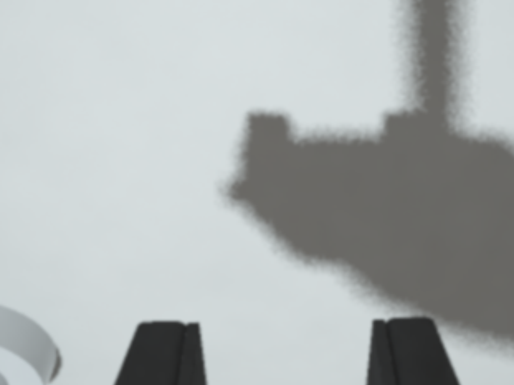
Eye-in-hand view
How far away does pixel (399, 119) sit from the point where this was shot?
8.5 inches.
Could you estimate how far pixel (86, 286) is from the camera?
I'd say 10.8 inches.
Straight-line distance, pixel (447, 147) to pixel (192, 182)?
Straight line: 3.7 inches.
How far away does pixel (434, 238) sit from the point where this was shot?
The depth is 9.8 inches.
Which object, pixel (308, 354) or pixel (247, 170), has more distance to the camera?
Pixel (308, 354), it's more distant.
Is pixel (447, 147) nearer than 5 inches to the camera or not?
Nope.
